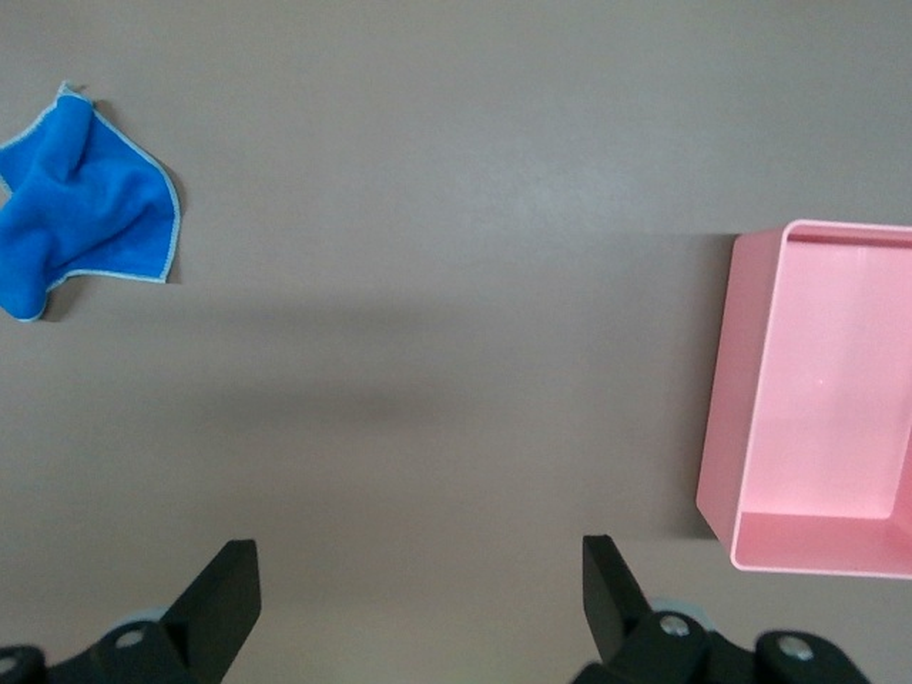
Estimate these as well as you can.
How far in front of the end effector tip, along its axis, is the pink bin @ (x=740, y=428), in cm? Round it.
34 cm or so.
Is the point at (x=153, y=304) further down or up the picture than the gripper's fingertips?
In the picture, the point at (x=153, y=304) appears further up.
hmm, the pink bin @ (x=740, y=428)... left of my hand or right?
Hmm, right.
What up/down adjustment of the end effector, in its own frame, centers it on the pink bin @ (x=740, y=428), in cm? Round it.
Go 6 cm down.
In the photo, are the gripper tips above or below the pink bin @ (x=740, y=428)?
The gripper tips appear below the pink bin @ (x=740, y=428) in the photo.
